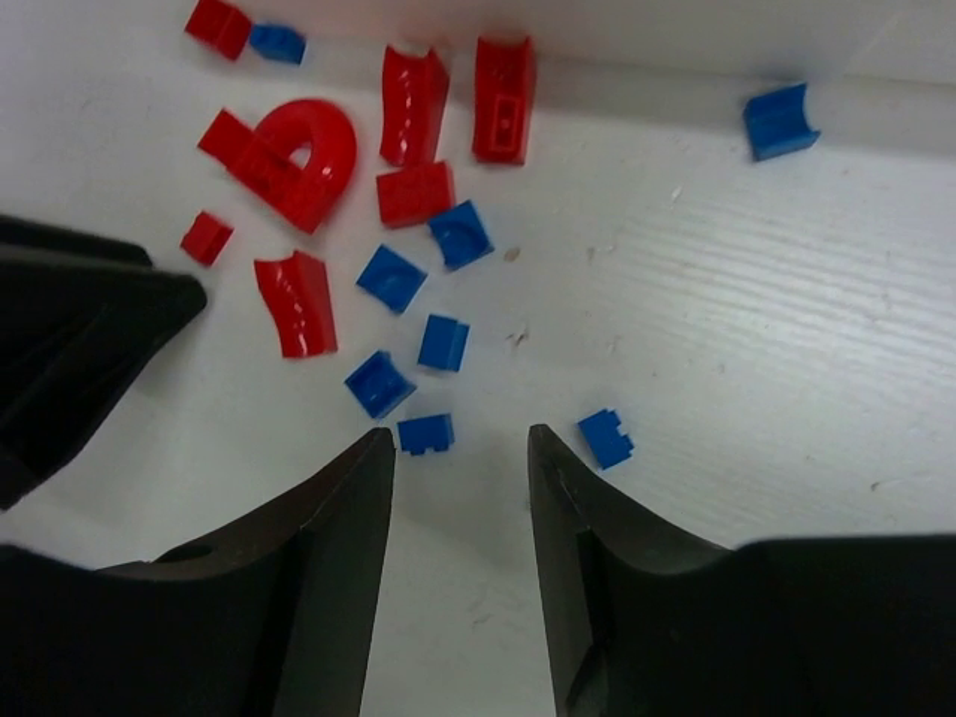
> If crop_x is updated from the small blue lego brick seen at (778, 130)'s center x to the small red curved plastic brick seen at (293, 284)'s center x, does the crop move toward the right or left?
left
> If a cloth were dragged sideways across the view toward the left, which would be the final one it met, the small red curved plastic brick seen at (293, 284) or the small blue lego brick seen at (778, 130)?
the small red curved plastic brick
